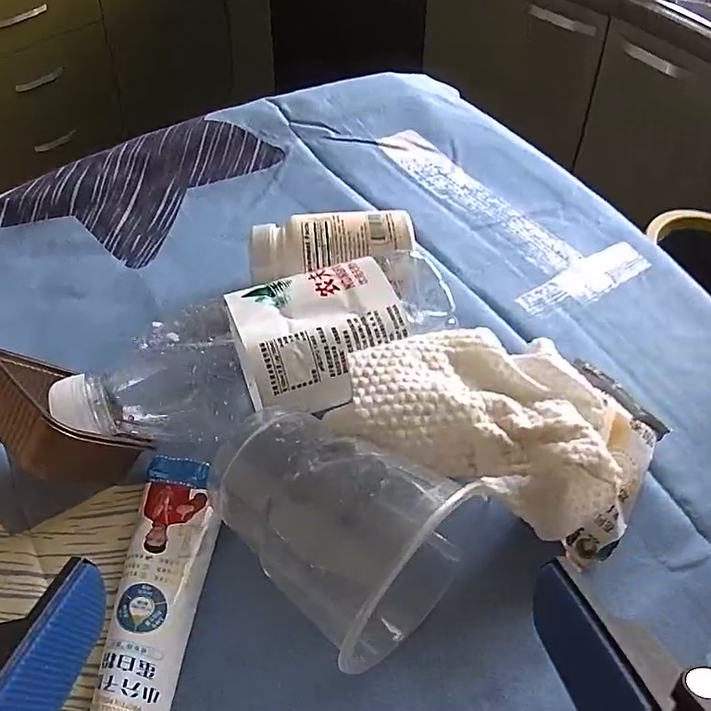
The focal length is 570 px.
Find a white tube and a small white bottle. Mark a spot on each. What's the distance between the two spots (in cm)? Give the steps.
White tube: pixel (176, 531), depth ~ 21.8 cm
Small white bottle: pixel (325, 239), depth ~ 27.4 cm
Gap across the image ~ 14.6 cm
Depth gap = 27.4 - 21.8 = 5.6 cm
Distance = sqrt(gap across the image**2 + depth gap**2) = sqrt(14.6**2 + 5.6**2) = 15.6 cm
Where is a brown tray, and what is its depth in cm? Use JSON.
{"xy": [17, 393], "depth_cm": 20.4}
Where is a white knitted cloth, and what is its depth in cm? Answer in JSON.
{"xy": [520, 422], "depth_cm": 19.8}
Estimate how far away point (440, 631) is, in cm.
21.0
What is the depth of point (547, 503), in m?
0.190
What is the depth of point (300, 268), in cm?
27.3
